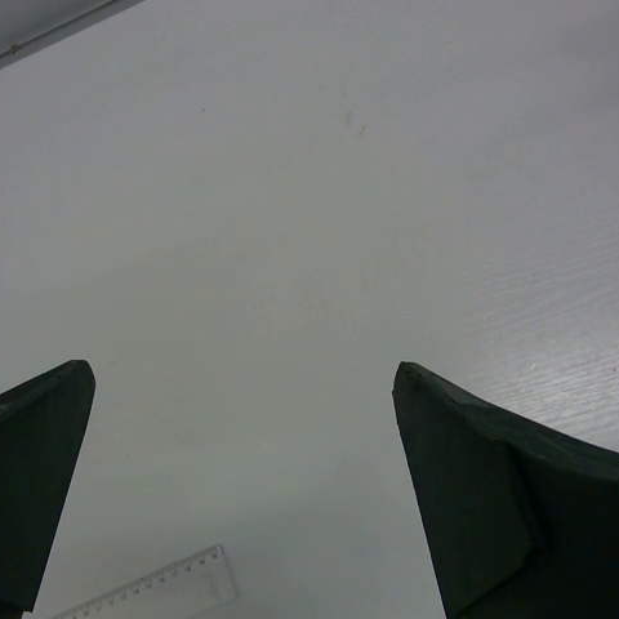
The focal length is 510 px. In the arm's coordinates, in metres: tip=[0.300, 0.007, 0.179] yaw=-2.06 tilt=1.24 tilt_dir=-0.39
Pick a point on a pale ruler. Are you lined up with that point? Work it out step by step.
Pale ruler: pixel (151, 592)
Spot straight below the gripper: (339, 435)
Error right in the picture: about -0.128 m
Error up in the picture: about -0.096 m
Picture right, in the arm's axes = (cos(yaw), sin(yaw)) = (cos(-2.06), sin(-2.06)) = (-0.470, -0.883)
Picture up, in the arm's axes = (-sin(yaw), cos(yaw)) = (0.883, -0.470)
Move = error right * picture right + error up * picture up = -0.128 * (-0.470, -0.883) + (-0.096) * (0.883, -0.470) = (-0.025, 0.158) m
Goal = tip + move = (0.300, 0.007) + (-0.025, 0.158) = (0.275, 0.165) m
Distance to move = sqrt((-0.025)^2 + 0.158^2) = 0.160 m
Lined up (within 0.02 m)? 0.160 >= 0.02, so no
